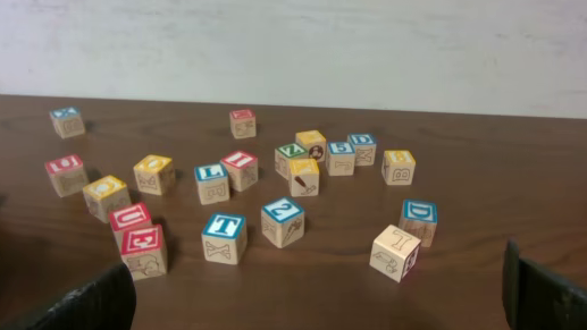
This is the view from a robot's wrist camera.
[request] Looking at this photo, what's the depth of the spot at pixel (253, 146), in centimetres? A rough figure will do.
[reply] It's 50 centimetres away.
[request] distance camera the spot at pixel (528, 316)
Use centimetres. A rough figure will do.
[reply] About 8 centimetres from the camera.
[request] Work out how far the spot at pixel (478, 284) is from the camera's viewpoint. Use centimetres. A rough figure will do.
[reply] It's roughly 31 centimetres from the lens.
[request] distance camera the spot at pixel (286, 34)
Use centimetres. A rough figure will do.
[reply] 57 centimetres, roughly.
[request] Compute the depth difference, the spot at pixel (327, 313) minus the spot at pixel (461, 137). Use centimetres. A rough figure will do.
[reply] About -26 centimetres.
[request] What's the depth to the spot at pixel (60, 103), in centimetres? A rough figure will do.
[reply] 61 centimetres, roughly.
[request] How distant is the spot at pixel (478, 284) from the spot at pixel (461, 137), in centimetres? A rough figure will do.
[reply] Approximately 29 centimetres.
